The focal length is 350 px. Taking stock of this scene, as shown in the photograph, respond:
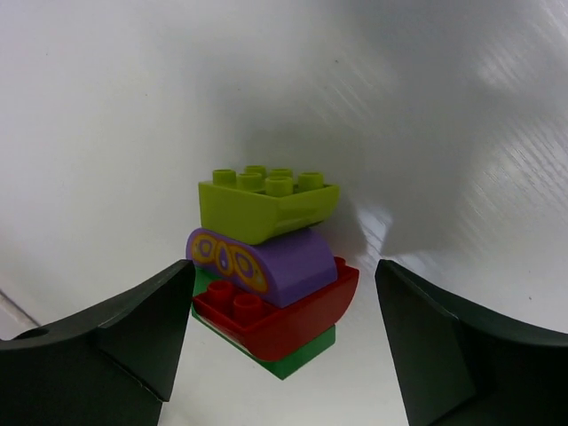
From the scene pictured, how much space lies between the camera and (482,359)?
2.69 inches

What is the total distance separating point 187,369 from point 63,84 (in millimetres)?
198

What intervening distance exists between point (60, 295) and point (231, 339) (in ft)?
0.70

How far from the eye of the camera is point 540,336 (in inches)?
2.58

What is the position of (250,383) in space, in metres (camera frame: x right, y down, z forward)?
(-0.027, 0.112, 0.233)

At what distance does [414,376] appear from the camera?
0.10 metres

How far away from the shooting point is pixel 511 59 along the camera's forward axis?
0.358ft

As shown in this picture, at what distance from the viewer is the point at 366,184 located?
0.472 feet

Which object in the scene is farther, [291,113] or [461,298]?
[291,113]

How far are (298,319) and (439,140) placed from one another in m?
0.08

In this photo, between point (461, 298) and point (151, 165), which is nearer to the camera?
point (461, 298)

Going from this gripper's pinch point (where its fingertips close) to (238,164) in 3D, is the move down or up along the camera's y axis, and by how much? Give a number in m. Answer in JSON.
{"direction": "up", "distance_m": 0.046}

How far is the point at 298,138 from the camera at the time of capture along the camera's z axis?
5.72 inches

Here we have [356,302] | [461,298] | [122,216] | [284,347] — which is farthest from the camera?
[122,216]

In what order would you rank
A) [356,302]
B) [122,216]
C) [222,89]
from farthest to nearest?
[122,216] > [356,302] > [222,89]

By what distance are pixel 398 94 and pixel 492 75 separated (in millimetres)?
30

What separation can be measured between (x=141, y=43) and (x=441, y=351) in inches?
6.37

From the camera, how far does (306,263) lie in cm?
12.7

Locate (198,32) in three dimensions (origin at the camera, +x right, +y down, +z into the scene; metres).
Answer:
(-0.037, -0.074, 0.139)

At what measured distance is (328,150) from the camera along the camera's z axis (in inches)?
5.63

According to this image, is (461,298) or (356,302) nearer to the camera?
(461,298)

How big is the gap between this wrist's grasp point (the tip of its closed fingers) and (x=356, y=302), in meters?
0.05

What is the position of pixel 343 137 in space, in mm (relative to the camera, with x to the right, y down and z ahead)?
(21, -32, 138)

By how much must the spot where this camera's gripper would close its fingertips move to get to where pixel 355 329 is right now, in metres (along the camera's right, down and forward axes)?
(0.036, 0.037, 0.032)

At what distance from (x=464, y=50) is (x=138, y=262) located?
0.20 m

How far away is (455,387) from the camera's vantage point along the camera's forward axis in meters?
0.08

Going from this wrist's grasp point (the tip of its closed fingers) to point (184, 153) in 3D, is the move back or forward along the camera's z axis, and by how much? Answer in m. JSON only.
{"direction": "forward", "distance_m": 0.019}
